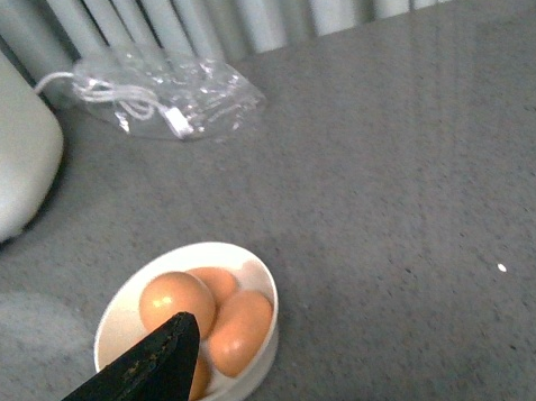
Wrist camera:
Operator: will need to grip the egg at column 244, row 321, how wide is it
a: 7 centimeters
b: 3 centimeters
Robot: b: 3 centimeters
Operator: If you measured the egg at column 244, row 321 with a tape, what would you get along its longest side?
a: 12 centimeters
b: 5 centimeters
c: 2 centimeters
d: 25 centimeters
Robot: b: 5 centimeters
